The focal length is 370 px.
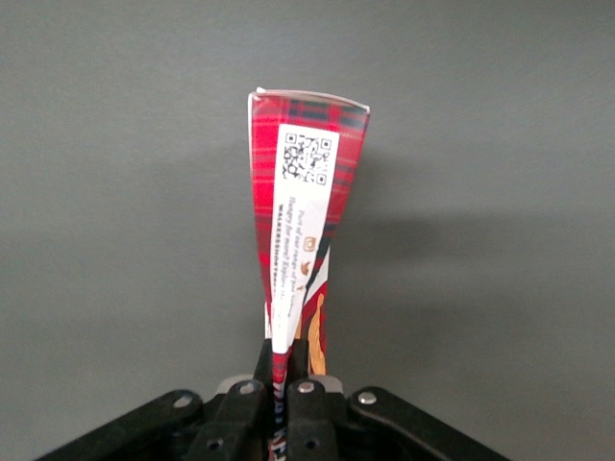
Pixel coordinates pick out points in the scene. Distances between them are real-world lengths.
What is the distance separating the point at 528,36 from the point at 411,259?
15.8cm

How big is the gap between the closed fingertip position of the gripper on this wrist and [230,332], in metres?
0.117

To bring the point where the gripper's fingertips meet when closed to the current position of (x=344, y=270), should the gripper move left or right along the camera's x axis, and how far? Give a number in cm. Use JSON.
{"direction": "right", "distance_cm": 3.6}

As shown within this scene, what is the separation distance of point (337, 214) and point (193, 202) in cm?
15.7

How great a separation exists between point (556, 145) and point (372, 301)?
0.522ft

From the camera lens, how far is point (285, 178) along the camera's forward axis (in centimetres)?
11.7

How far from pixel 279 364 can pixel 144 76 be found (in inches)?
8.23

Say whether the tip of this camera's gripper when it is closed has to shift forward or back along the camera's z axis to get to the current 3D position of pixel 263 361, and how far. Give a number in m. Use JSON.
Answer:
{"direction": "back", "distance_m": 0.026}

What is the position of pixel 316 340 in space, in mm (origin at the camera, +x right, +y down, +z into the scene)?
(3, 44, 156)

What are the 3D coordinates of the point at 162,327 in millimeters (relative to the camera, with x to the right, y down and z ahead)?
(-107, 67, 270)

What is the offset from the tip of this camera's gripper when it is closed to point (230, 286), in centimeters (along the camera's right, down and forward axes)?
(-4.5, -1.6, 10.0)

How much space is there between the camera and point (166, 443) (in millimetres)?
102

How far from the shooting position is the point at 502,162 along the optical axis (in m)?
0.245

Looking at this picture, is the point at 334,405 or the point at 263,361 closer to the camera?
the point at 334,405

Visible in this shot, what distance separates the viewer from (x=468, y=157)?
24.5cm

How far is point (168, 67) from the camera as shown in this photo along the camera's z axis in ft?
0.783

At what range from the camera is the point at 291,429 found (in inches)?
3.53

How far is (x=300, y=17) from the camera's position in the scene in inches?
9.12

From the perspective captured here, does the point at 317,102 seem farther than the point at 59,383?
No

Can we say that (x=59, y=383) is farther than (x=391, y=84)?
Yes

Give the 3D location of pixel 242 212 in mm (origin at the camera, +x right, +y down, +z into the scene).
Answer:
(-46, -16, 254)

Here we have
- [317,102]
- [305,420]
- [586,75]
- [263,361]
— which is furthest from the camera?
[586,75]

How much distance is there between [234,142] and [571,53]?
0.220 meters

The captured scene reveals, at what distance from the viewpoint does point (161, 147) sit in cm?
24.7

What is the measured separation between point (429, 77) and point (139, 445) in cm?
24.1

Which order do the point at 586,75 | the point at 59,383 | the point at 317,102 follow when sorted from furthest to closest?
the point at 59,383
the point at 586,75
the point at 317,102

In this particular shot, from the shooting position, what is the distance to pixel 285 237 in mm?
119
